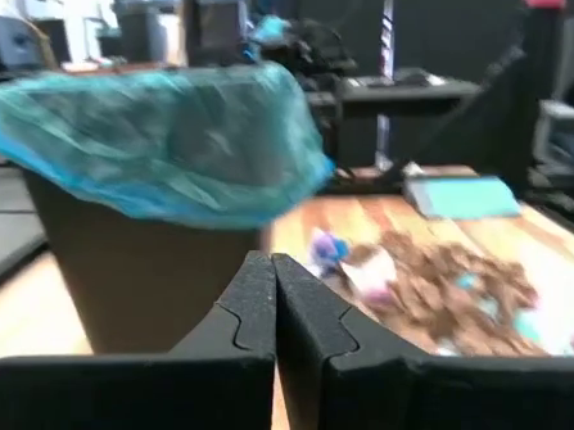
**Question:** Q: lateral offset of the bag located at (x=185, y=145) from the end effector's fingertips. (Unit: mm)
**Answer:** 41 mm to the left

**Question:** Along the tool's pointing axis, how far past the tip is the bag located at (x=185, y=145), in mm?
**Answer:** approximately 142 mm

